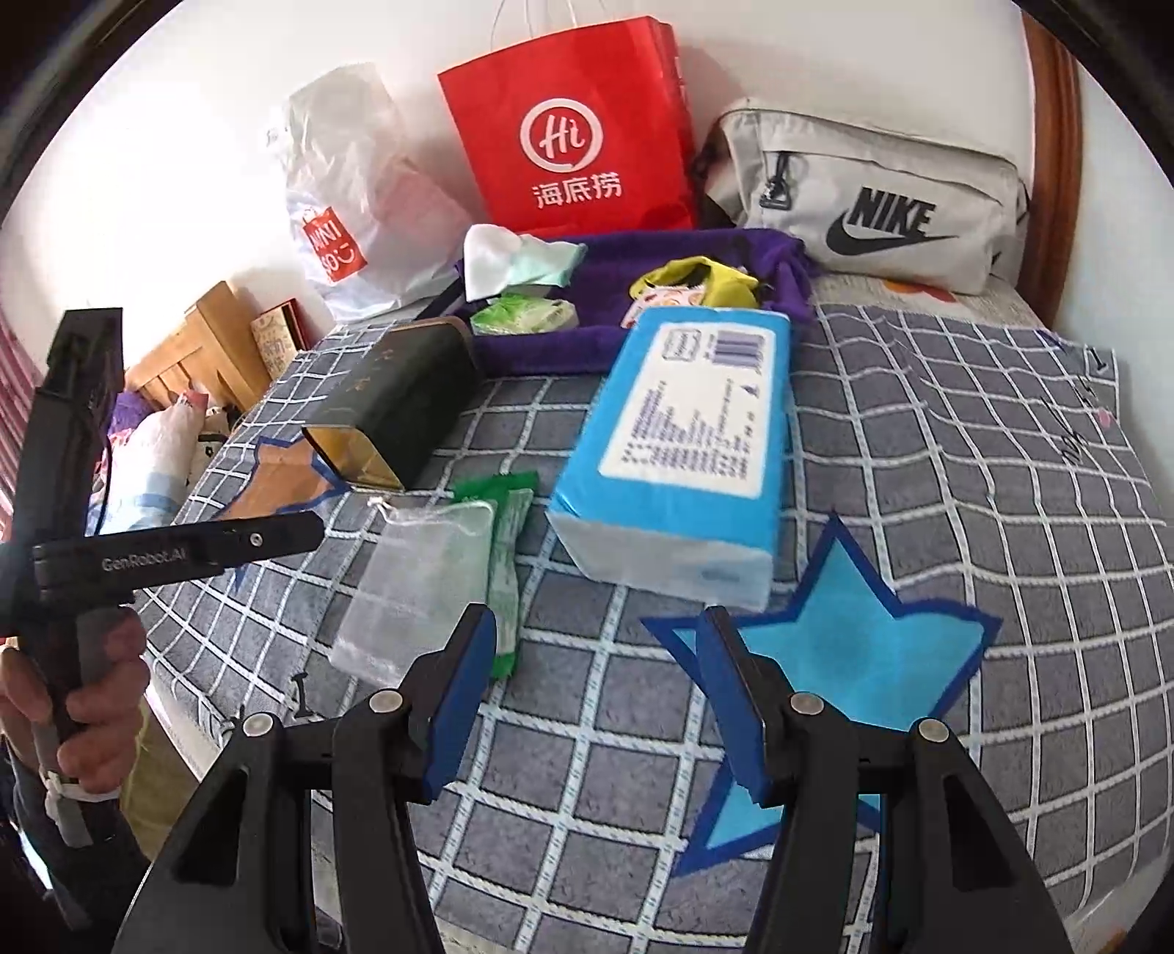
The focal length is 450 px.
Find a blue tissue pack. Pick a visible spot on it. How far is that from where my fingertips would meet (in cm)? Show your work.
Where the fingertips would meet: pixel (600, 624), depth ≈ 12.9 cm
Blue tissue pack: pixel (666, 498), depth ≈ 16.6 cm
Forward = object depth - fingertip depth = 16.6 - 12.9 = 3.7 cm
Right of the fingertips ≈ 2.5 cm
Down from the fingertips ≈ -3.7 cm
Distance = √(forward² + right² + down²) = √(3.7² + 2.5² + (-3.7)²) = 5.8 cm
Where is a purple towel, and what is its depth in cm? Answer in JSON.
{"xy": [772, 256], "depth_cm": 33.6}
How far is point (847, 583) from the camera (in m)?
0.183
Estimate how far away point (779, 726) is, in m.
0.070
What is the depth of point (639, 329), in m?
0.241
